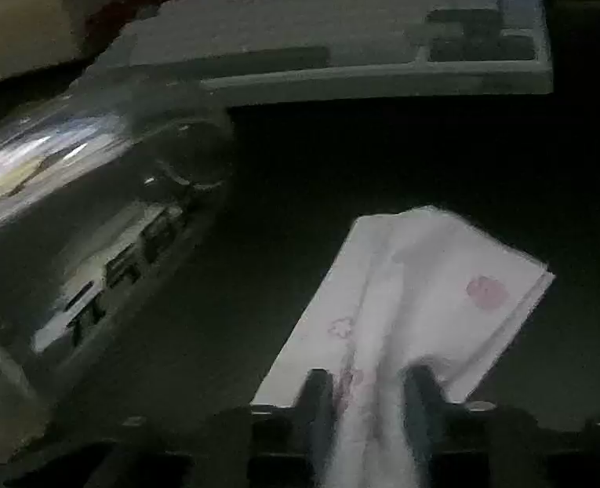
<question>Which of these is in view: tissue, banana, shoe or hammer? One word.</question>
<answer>Tissue</answer>
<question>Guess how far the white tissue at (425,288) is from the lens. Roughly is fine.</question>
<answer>184 mm</answer>
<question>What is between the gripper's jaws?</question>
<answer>A white tissue with pink marks is between the gripper's jaws.</answer>
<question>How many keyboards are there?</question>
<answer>There is one keyboard.</answer>
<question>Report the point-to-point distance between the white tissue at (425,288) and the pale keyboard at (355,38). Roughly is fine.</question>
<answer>184 mm</answer>
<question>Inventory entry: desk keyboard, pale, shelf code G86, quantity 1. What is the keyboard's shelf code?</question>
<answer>The keyboard's shelf code is G86.</answer>
